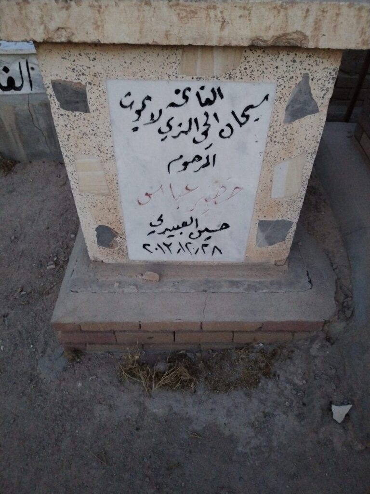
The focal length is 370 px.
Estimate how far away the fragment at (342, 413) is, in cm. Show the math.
Edges: (331, 406), (352, 406)
Physical size ~ 7.9 cm
Size in pixels = 352 - 331 = 21 px
Distance from the camera = focal length * physical size / size in pixels = 370 * 7.9 / 21 = 139.2 cm
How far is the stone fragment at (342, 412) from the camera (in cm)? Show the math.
Edges: (331, 406), (352, 406)
Physical size ~ 7.8 cm
Size in pixels = 352 - 331 = 21 px
Distance from the camera = focal length * physical size / size in pixels = 370 * 7.8 / 21 = 137.4 cm
